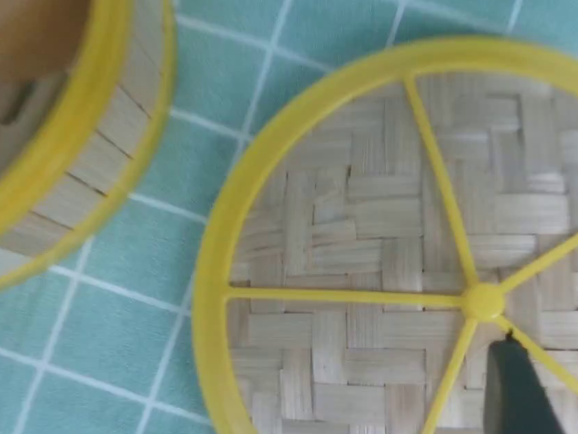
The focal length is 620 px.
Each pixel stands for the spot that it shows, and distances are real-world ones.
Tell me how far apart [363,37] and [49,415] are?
0.205 meters

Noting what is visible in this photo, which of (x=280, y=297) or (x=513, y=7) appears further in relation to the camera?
(x=513, y=7)

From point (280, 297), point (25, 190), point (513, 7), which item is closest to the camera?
point (25, 190)

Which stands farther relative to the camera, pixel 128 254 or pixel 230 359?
pixel 128 254

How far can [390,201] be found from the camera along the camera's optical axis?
23.4 cm

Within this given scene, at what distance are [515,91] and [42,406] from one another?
0.229 m

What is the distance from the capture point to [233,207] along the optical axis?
24.6 cm

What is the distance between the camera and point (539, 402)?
8.7 centimetres

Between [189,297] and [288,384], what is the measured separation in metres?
0.059

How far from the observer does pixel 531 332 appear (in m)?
0.218

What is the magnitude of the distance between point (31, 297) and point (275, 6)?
0.524 feet

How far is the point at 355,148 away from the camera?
0.241 m

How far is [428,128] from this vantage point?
0.765 feet

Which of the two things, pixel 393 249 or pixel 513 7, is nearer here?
pixel 393 249

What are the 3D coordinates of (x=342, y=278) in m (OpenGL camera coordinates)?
(0.020, -0.023, -0.234)

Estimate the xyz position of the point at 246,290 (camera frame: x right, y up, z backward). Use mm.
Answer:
(-16, -28, -241)

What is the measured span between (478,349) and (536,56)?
4.55 inches

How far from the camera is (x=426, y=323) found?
8.76 inches

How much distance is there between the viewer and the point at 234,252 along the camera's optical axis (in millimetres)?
244

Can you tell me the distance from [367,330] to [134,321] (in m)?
0.101

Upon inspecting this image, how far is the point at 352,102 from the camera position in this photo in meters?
0.244

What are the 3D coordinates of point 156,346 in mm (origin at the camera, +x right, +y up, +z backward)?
(-55, -54, -265)

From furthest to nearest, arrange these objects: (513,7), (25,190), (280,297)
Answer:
(513,7) → (280,297) → (25,190)
